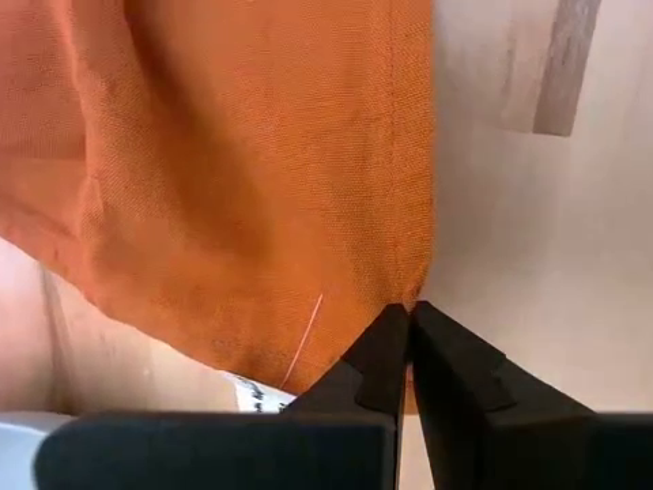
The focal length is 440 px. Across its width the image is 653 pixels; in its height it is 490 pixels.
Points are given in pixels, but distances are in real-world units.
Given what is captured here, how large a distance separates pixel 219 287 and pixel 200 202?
2.9cm

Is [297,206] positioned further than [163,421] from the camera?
Yes

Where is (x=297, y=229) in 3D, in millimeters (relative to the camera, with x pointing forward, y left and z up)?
(134, 8, 5)

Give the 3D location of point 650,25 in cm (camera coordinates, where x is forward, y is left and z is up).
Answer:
(9.6, -7.7, 5.2)

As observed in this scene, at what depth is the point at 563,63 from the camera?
0.343ft

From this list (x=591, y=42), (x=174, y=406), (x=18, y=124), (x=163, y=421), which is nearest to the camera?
(x=163, y=421)

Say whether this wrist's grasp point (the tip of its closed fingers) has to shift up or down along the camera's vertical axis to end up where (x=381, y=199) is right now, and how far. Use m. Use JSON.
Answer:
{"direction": "up", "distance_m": 0.033}

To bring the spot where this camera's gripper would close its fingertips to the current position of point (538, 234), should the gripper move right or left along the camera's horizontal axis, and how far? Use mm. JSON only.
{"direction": "right", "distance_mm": 39}

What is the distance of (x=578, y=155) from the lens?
10.9 cm

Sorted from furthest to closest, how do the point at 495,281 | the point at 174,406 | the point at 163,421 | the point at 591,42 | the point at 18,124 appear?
the point at 174,406 > the point at 18,124 > the point at 495,281 > the point at 591,42 > the point at 163,421

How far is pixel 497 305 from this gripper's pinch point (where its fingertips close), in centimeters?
3.7

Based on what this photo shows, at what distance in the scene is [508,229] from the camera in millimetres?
120

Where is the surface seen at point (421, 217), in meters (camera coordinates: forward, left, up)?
(0.119, -0.026, 0.008)

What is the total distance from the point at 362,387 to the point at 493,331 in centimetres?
8.1

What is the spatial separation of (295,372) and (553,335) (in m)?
0.08

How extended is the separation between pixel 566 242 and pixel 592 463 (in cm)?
9.7

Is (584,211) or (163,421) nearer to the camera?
(163,421)

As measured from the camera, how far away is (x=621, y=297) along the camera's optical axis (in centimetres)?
11.6

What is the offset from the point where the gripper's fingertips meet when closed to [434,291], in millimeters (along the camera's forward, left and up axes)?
(25, -13, 6)

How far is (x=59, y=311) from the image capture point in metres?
0.18

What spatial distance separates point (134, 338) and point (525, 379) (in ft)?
0.51

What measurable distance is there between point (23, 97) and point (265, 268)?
100 millimetres

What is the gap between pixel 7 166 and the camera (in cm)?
16.7

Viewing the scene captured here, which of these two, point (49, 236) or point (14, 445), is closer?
point (49, 236)

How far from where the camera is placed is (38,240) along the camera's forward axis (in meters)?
0.17

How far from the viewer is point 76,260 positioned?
0.16 metres

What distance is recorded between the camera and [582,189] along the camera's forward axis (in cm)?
11.1
